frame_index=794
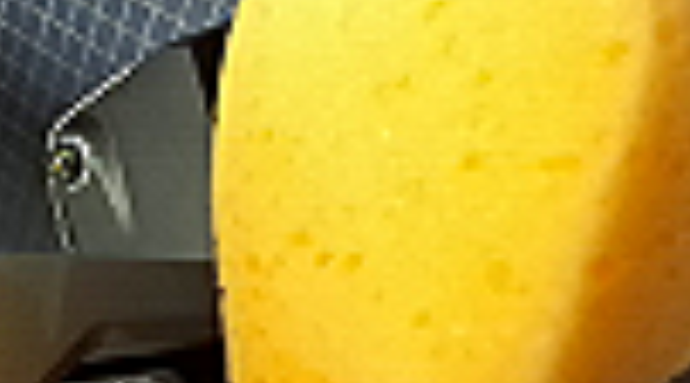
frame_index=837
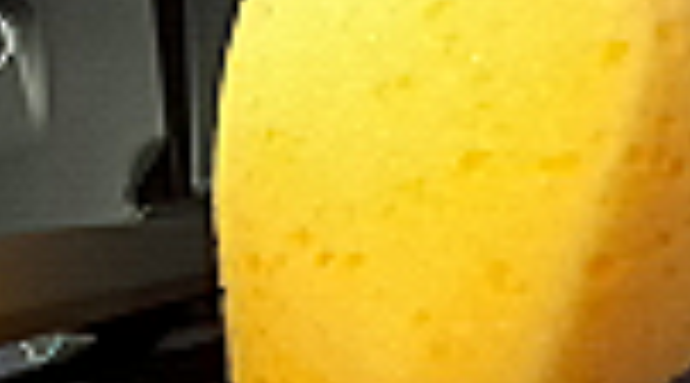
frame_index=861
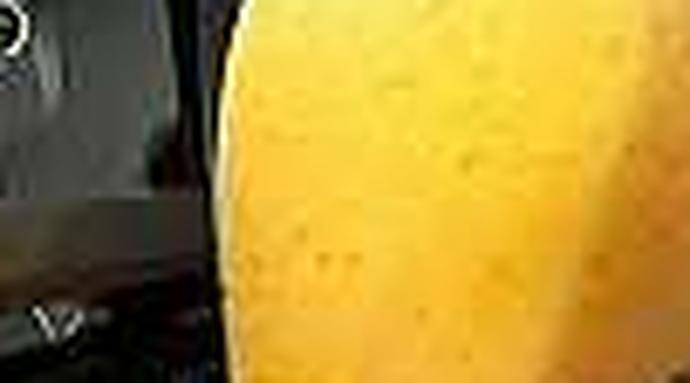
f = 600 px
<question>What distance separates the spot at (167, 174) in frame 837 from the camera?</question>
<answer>~48.8 centimetres</answer>
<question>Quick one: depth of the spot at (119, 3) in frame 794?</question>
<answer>~93.7 centimetres</answer>
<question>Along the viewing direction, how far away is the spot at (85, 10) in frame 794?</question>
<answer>~97.0 centimetres</answer>
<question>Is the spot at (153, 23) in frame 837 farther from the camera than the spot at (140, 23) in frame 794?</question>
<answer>nope</answer>
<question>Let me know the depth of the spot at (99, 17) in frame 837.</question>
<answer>~51.9 centimetres</answer>
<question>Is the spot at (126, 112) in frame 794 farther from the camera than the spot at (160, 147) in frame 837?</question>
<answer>yep</answer>
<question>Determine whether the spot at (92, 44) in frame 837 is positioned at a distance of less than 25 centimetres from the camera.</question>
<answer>nope</answer>
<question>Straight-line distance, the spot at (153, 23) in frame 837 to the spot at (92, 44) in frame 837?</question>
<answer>~6.5 centimetres</answer>
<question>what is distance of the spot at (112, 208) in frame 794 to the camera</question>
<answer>~59.5 centimetres</answer>
